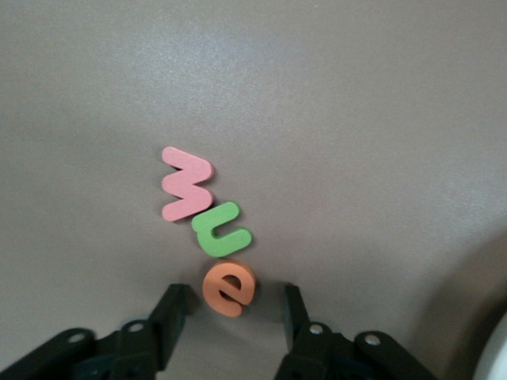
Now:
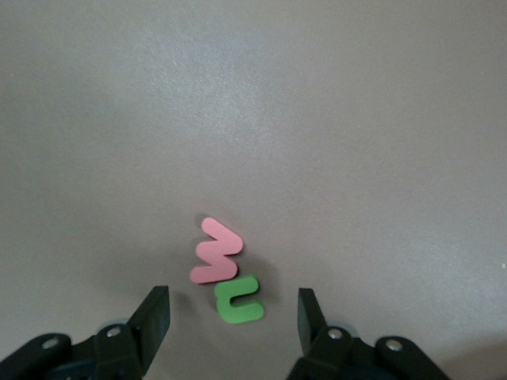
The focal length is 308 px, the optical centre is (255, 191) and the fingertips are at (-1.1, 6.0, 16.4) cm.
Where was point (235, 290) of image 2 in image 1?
[215, 219]
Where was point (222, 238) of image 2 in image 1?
[187, 166]
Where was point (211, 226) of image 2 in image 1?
[172, 154]
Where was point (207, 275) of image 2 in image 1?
[180, 210]
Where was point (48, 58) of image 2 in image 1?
out of view
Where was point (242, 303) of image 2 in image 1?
[226, 232]
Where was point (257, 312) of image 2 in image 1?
[244, 238]
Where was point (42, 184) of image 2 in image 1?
out of view
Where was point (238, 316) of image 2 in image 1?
[223, 247]
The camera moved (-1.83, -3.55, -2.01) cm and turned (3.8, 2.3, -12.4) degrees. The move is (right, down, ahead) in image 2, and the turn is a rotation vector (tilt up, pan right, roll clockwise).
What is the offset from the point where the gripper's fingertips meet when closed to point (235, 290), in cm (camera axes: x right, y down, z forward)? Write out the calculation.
Same point in image 1: (215, 219)
Lens distortion: small
Without the rotation = (215, 219) rotated by (-3.8, -2.3, 12.4) degrees = (195, 229)
Parallax in y = 229 − 290 = -61 px
Pixels from centre = 229 − 191 = 38 px
Depth = (focal length × move down − pixels from centre × move ahead) ÷ parallax = (308 × (-3.55) − 38 × (-2.01)) ÷ (-61) = (-1093.4 − (-76.38)) ÷ (-61) = -1017.02 ÷ (-61) = 16.7 cm
Right of the camera = (x − centre x) × depth ÷ focal length = (235 − 255) × 16.7 ÷ 308 = -1.1 cm
Down from the camera = (y − centre y) × depth ÷ focal length = (290 − 191) × 16.7 ÷ 308 = 5.4 cm
Offset = (right, down, depth) − fingertips = (-1.1, 5.4, 16.7) − (-1.1, 6.0, 16.4) = (0.0, -0.6, 0.3) cm
Would closing now pinch that exact spot? yes
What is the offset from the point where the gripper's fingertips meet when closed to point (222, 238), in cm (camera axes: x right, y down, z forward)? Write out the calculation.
Same point in image 1: (187, 166)
Lens distortion: small
Without the rotation = (187, 166) rotated by (-3.8, -2.3, 12.4) degrees = (179, 171)
Parallax in y = 171 − 238 = -67 px
Pixels from centre = 171 − 191 = -20 px
Depth = (focal length × move down − pixels from centre × move ahead) ÷ parallax = (308 × (-3.55) − (-20) × (-2.01)) ÷ (-67) = (-1093.4 − 40.2) ÷ (-67) = -1133.6 ÷ (-67) = 16.9 cm
Right of the camera = (x − centre x) × depth ÷ focal length = (222 − 255) × 16.9 ÷ 308 = -1.8 cm
Down from the camera = (y − centre y) × depth ÷ focal length = (238 − 191) × 16.9 ÷ 308 = 2.6 cm
Offset = (right, down, depth) − fingertips = (-1.8, 2.6, 16.9) − (-1.1, 6.0, 16.4) = (-0.7, -3.4, 0.5) cm
Would closing now pinch that exact spot? no
